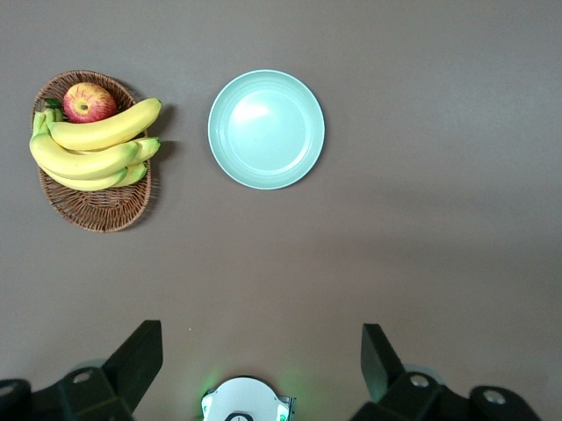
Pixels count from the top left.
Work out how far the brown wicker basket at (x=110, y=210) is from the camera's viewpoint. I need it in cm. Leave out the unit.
64

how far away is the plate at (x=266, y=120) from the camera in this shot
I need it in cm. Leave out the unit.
59

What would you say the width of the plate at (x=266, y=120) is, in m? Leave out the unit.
0.20

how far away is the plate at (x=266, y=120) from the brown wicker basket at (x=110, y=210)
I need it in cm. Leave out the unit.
34

